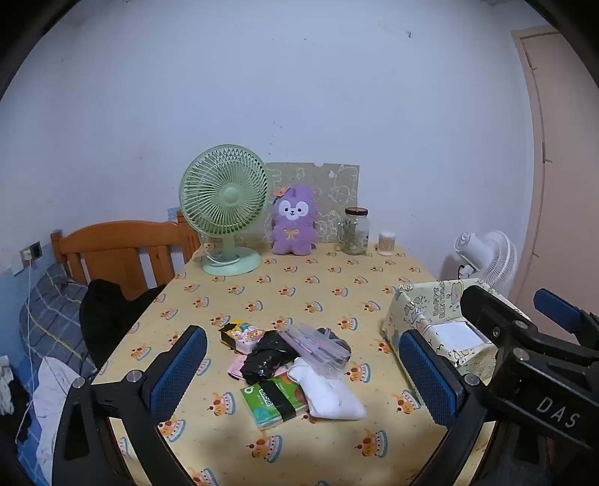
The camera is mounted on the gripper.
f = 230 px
Input: the black plastic bag at 271,351 or the green desk fan at 223,189 nearer to camera
Reply in plain English.
Output: The black plastic bag, I think.
Input: What does the purple plush toy at 294,209 measure across (cm)? Reply in plain English.
Output: My estimate is 13 cm.
Input: If I drew a straight line from the green desk fan at 223,189 to the wooden headboard at 109,247, how long would it be (cm)? Reply in plain English.
Output: About 73 cm apart.
Input: What's the camera depth reading for the purple plush toy at 294,209 (cm)? Reply in plain English.
Output: Estimated at 69 cm.
